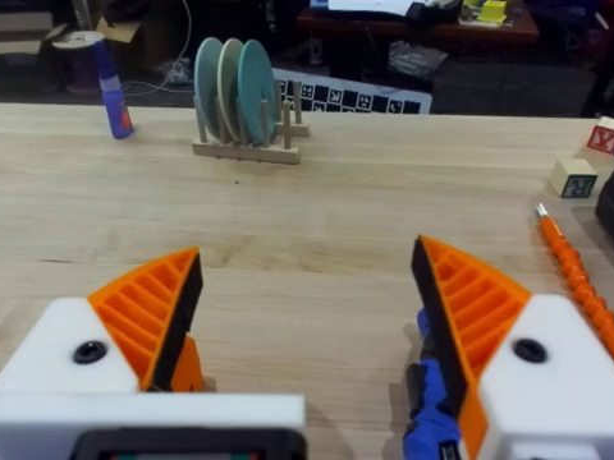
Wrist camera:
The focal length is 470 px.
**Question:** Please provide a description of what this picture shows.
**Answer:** A gripper with white, black and orange parts is positioned over a light wooden table bearing a rack of plates, small blocks, an orange twisted object and blue items.

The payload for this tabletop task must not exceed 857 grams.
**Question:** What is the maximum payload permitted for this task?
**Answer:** 857 grams

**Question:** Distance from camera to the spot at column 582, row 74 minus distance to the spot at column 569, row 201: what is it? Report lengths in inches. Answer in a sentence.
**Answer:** Along the optical axis, the spot at column 582, row 74 is offset behind the spot at column 569, row 201 by 93.0 inches.

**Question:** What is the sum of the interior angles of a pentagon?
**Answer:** The interior angles of a pentagon sum to 540 degrees.

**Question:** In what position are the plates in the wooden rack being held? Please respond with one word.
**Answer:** Upright

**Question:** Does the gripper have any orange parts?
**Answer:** Yes, it does.

